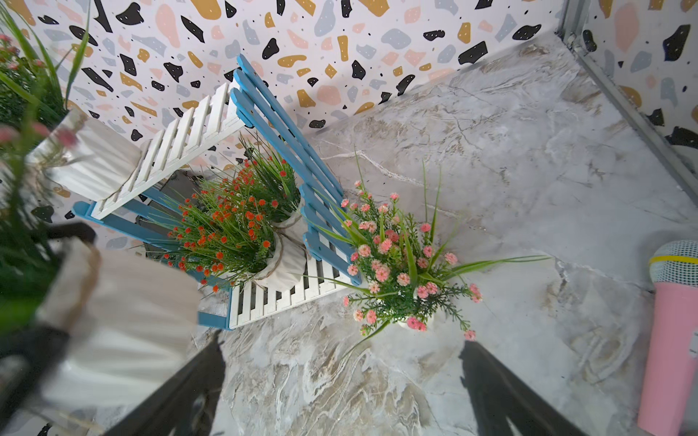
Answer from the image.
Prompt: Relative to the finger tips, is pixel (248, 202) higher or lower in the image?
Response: Higher.

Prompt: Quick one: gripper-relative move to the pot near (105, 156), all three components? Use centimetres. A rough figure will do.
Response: left: 31 / up: 1 / forward: 25

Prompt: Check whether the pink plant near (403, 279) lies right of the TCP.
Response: Yes.

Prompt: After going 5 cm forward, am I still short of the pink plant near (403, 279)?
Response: Yes.

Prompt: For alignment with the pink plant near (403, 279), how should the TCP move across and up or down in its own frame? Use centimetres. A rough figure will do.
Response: right: 5 / down: 5

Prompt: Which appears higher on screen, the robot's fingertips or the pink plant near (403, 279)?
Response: The pink plant near (403, 279).

